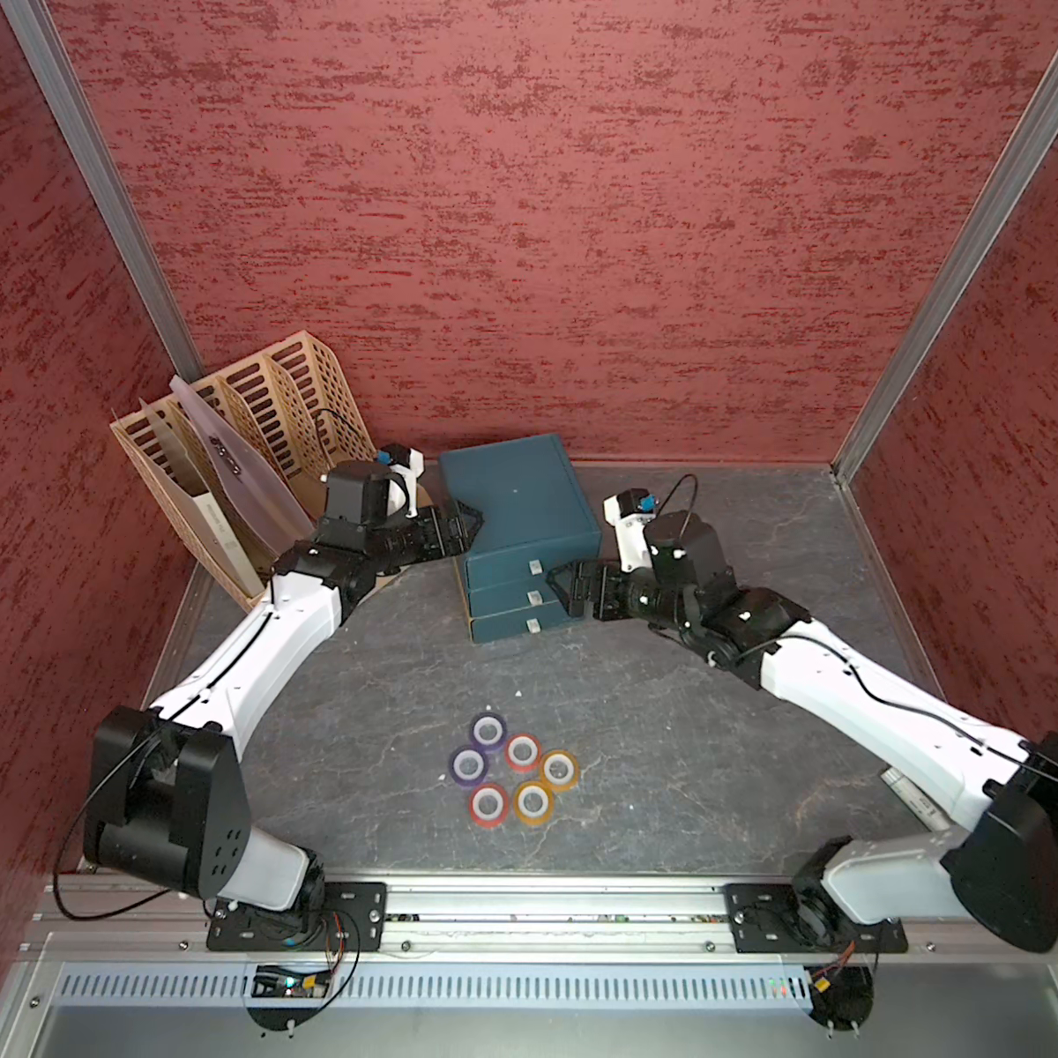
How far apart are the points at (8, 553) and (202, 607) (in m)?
0.351
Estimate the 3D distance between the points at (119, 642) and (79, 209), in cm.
58.5
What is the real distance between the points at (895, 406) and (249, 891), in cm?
119.0
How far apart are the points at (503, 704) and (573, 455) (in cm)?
54.3
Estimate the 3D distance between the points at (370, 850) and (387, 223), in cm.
84.5
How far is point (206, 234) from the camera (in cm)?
92.4
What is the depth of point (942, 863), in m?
0.493
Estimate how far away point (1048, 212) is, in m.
0.811
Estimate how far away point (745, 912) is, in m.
0.754
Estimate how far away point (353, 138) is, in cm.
81.9
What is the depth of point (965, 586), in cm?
94.9
